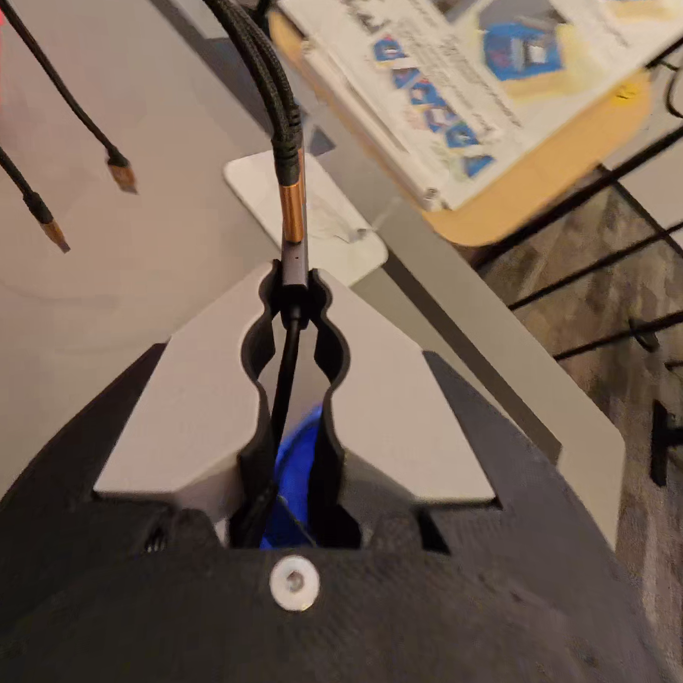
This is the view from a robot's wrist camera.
1. how far the thin grey hub near column 293, row 263 from the spot at column 97, row 326
Report lengths in inches. No need to be exact. Return JSON.
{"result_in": 12}
2. Note to self: check how much farther the spot at column 630, row 434 is from the camera than the spot at column 163, row 508. Report lengths in inches. No need to be exact. Return JSON.
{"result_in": 85}
3. How much distance separates the camera from the thin grey hub near column 293, row 263? Report lengths in inches. No need to be exact. Return JSON.
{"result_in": 5}
4. Give an estimate of the distance between the spot at column 99, row 200 and the spot at column 188, row 506. Report lengths in inches. No need to be exact. Return JSON.
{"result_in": 17}
5. What depth would a depth sensor at the camera report for the spot at column 97, row 326? Report lengths in inches. No need to be exact. Return JSON.
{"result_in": 13}
6. What's the distance to the spot at column 342, row 134 from the camera position? Report lengths in inches. No need to be exact. Return JSON.
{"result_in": 26}
7. Next: the spot at column 99, row 200 or the spot at column 188, row 506, which is closer to the camera? Return JSON.
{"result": "spot at column 188, row 506"}
